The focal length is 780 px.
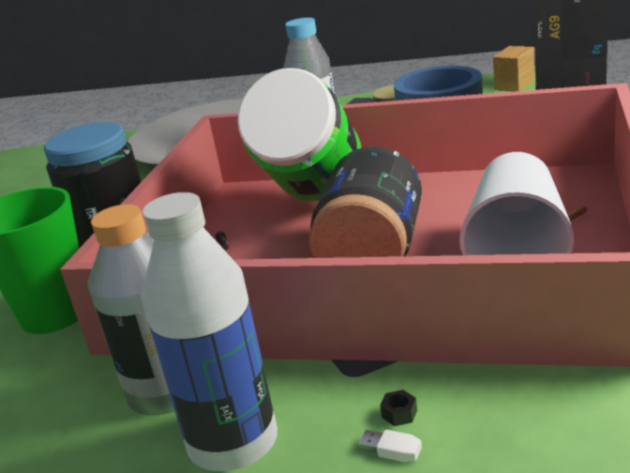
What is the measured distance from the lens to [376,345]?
1.693 ft

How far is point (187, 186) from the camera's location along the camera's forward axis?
0.73 m

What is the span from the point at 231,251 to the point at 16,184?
1.233 ft

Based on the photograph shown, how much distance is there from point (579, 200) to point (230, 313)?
37.9 centimetres

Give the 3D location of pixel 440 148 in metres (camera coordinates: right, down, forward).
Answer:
(0.119, -0.084, 0.750)

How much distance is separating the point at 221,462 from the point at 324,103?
0.29 meters

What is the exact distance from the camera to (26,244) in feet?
1.86

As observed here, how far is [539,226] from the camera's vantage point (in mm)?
608

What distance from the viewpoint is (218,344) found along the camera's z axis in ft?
1.36

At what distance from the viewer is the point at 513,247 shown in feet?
1.98

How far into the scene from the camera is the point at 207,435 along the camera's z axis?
44.1cm

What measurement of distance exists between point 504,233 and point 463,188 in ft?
0.38

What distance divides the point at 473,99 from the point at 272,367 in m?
0.33

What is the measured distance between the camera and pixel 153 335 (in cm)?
42.4

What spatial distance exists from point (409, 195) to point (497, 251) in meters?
0.08

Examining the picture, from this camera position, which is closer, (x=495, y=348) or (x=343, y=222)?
(x=495, y=348)

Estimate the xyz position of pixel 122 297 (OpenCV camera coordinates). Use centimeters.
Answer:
(-11.5, 3.7, 46.3)

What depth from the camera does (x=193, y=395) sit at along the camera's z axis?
42.8cm

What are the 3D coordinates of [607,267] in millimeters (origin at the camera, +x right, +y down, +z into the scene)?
(167, 17, 452)
